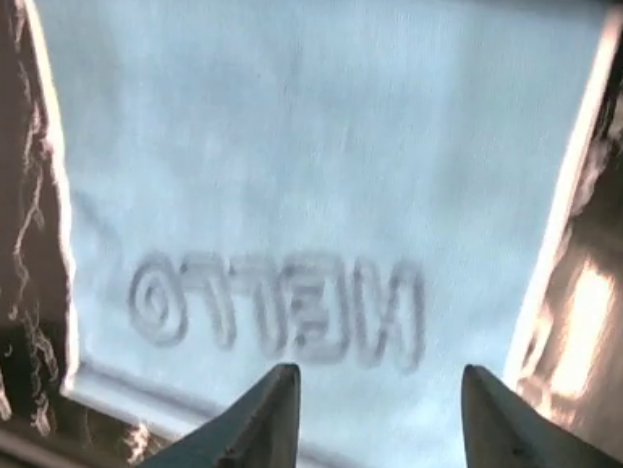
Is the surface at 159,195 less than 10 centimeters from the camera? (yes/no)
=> no
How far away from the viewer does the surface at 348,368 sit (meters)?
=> 0.309 meters
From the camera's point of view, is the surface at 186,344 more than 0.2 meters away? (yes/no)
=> yes
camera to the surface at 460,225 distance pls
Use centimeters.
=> 26.7 centimeters
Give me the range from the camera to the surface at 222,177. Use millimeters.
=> 316 millimeters
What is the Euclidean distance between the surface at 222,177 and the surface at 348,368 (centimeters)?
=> 11.1 centimeters
